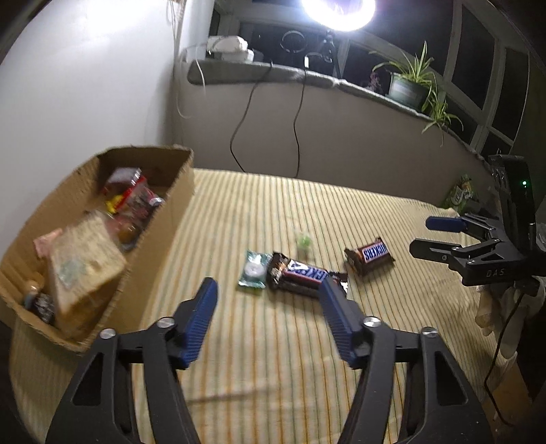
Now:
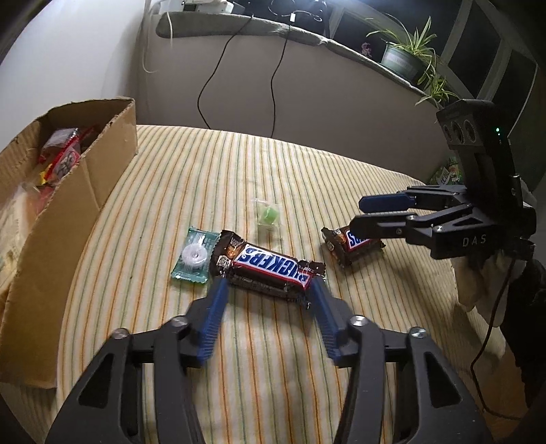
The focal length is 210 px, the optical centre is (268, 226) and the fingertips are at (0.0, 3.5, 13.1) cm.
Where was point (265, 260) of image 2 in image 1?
[306, 270]
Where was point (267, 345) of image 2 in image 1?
[309, 330]
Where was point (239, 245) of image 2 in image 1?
[285, 261]
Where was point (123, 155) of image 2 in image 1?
[187, 195]
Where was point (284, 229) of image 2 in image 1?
[316, 251]
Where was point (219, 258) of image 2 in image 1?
[272, 270]
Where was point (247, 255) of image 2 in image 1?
[292, 268]
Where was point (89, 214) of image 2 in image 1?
[167, 239]
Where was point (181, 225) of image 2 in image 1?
[240, 249]
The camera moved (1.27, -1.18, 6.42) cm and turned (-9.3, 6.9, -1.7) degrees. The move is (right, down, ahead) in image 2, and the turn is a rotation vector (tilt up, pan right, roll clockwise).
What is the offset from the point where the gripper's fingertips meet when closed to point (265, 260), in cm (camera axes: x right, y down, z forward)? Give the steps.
Match in image 1: (306, 270)
Lens distortion: small
Without the rotation = (306, 270) rotated by (9.3, -6.9, 1.7) degrees = (279, 236)
Disparity in y = 236 − 260 = -24 px
Pixels from centre = 236 − 226 = 10 px
Depth = (focal length × move down − pixels from centre × move ahead) / disparity = (210 × (-1.18) − 10 × 6.42) / (-24) = (-247.8 − 64.2) / (-24) = -312 / (-24) = 13.0 cm
Right of the camera = (x − centre x) × depth / focal length = (265 − 268) × 13.0 / 210 = -0.2 cm
Down from the camera = (y − centre y) × depth / focal length = (260 − 226) × 13.0 / 210 = 2.1 cm
Offset = (right, down, depth) − fingertips = (-0.2, 2.1, 13.0) − (0.0, 3.5, 13.1) = (-0.2, -1.4, -0.1) cm
Between the fingers? maybe
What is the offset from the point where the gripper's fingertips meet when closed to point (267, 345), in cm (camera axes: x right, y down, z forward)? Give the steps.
Match in image 1: (309, 330)
Lens distortion: large, but it has little effect on this depth
Without the rotation = (309, 330) rotated by (9.3, -6.9, 1.7) degrees = (279, 290)
Disparity in y = 290 − 345 = -55 px
Pixels from centre = 290 − 226 = 64 px
Depth = (focal length × move down − pixels from centre × move ahead) / disparity = (210 × (-1.18) − 64 × 6.42) / (-55) = (-247.8 − 410.88) / (-55) = -658.68 / (-55) = 12.0 cm
Right of the camera ≈ -0.1 cm
Down from the camera ≈ 7.7 cm
Offset = (right, down, depth) − fingertips = (-0.1, 7.7, 12.0) − (0.0, 3.5, 13.1) = (-0.1, 4.2, -1.1) cm
Between the fingers? no
